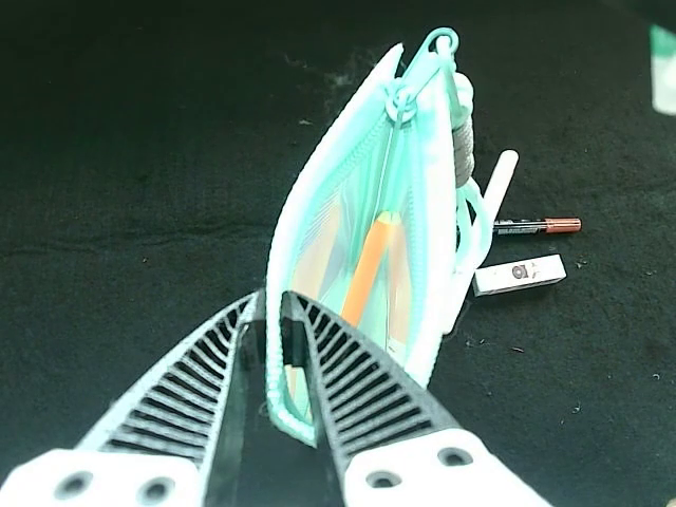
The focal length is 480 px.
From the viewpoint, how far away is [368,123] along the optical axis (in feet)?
0.504

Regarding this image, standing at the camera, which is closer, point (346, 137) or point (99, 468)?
point (99, 468)

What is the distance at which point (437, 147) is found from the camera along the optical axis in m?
0.149

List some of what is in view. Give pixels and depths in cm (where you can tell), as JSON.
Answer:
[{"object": "white eraser", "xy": [519, 275]}, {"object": "white stick", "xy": [499, 179]}, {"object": "brown-capped marker", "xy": [537, 225]}, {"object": "black table", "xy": [128, 158]}, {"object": "orange pencil", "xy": [370, 269], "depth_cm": 17.5}]

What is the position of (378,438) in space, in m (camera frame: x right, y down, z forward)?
(0.007, 0.033, 0.085)

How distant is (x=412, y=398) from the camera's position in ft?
0.303

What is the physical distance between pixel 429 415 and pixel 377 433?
0.010 meters

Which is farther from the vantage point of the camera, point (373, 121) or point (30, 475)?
point (373, 121)

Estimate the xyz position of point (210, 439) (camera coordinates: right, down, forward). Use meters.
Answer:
(-0.022, 0.033, 0.085)

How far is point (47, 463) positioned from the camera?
7.5 cm

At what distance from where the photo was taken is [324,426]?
0.297 feet

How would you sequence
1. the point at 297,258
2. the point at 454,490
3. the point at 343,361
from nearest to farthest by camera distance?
the point at 454,490 < the point at 343,361 < the point at 297,258

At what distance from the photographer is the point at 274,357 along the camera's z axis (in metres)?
0.132

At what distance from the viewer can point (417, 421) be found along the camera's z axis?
0.088 m

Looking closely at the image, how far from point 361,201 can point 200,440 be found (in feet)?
0.345

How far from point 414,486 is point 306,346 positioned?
5.0 cm

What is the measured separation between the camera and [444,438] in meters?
0.081
